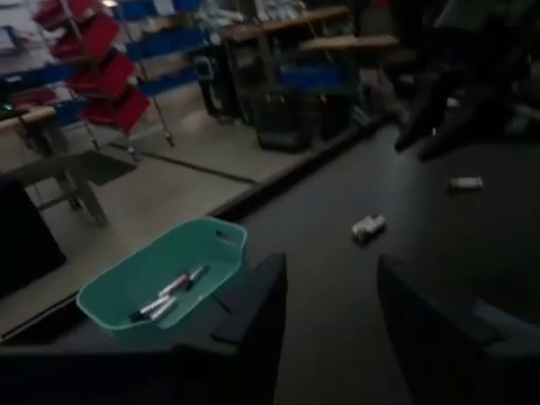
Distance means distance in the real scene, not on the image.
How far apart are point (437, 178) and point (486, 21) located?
268 mm

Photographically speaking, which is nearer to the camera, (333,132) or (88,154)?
(333,132)

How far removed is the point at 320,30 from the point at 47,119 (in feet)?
8.44

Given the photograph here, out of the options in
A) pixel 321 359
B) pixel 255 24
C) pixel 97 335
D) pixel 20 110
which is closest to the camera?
pixel 321 359

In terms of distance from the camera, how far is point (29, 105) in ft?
8.09

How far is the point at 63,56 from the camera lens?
3665mm

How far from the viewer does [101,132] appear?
14.960 ft

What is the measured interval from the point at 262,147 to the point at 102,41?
1801 millimetres

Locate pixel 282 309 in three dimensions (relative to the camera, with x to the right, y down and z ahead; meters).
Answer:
(0.004, 0.028, 0.096)

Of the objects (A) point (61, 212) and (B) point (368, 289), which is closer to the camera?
(B) point (368, 289)

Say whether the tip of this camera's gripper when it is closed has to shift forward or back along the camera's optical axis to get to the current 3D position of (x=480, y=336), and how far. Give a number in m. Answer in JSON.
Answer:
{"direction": "back", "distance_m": 0.051}

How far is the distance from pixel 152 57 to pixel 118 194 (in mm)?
1829

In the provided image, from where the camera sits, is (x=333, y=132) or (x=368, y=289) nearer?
(x=368, y=289)

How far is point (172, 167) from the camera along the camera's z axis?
3460 millimetres

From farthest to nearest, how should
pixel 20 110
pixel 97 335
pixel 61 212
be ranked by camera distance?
1. pixel 61 212
2. pixel 20 110
3. pixel 97 335

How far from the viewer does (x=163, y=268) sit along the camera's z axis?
1.351 ft

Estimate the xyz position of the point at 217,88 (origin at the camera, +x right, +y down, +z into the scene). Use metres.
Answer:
(-0.576, -1.277, 4.142)

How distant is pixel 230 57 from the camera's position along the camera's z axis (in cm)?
378.1

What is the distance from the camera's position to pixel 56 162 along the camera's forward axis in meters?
2.43

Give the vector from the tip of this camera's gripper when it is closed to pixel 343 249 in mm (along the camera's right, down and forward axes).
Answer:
(67, 34, 307)

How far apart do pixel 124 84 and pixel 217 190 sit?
178.3 cm

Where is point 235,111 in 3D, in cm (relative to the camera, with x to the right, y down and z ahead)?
(-38.1, -103.0, 419.9)

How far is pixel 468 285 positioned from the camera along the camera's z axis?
0.32 metres

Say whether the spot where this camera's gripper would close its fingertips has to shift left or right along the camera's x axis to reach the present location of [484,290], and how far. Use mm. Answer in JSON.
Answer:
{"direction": "right", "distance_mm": 174}

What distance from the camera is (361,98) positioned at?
2508mm

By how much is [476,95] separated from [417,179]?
8.95 inches

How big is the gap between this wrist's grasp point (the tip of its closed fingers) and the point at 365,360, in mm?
212
